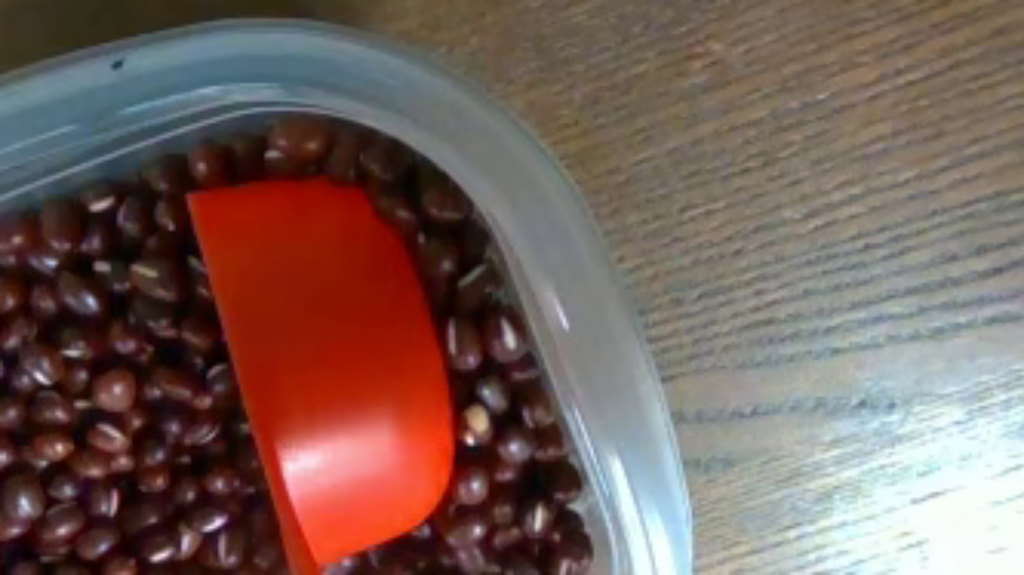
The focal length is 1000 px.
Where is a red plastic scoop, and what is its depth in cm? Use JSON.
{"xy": [318, 293], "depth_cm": 14.0}
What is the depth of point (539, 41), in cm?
18.4
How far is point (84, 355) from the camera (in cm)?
15.0
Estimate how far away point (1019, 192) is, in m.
0.192
